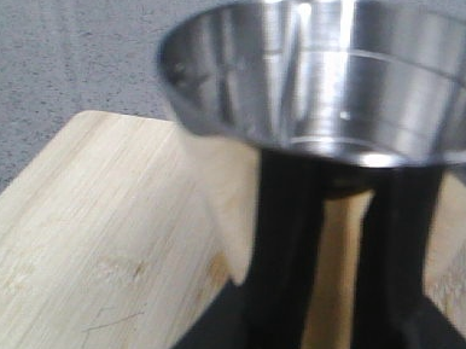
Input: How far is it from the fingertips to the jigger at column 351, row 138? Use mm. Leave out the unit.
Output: 38
